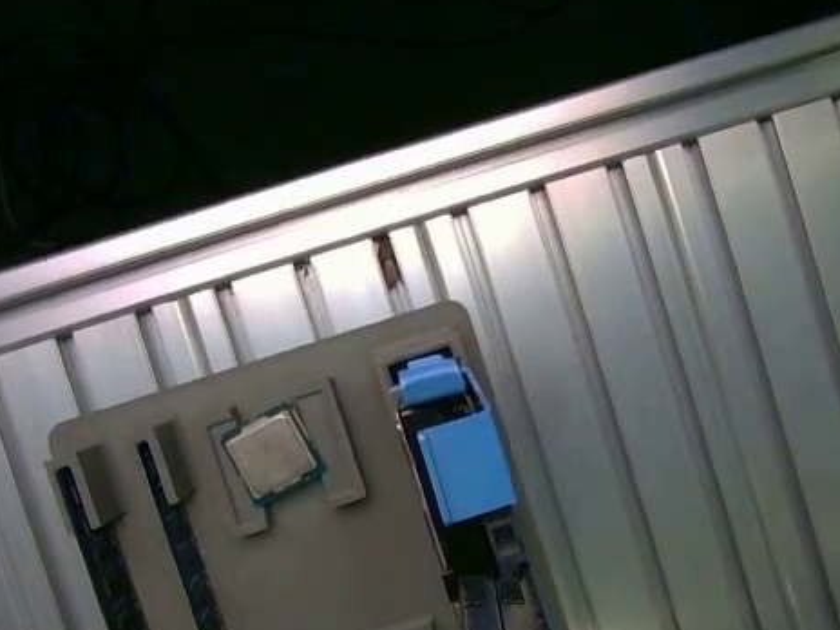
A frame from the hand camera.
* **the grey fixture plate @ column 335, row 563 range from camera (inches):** 13.4
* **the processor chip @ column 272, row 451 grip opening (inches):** 1.4
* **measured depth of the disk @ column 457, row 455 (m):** 0.190
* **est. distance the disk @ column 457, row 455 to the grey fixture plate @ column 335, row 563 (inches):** 7.0
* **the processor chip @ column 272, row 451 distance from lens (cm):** 32.6
